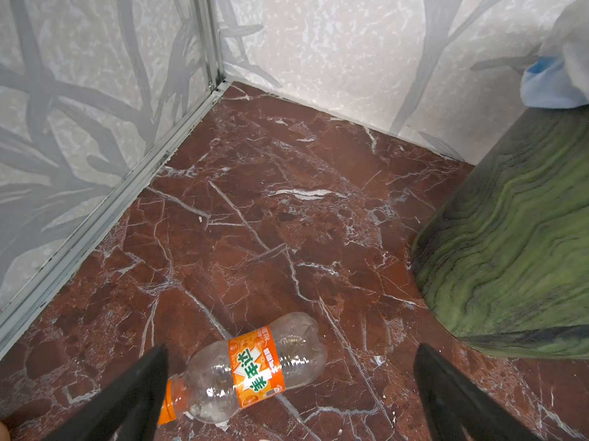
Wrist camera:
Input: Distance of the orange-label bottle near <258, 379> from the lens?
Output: 217 mm
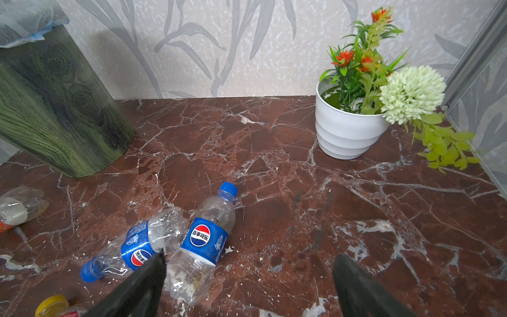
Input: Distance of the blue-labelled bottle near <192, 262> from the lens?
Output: 221 mm
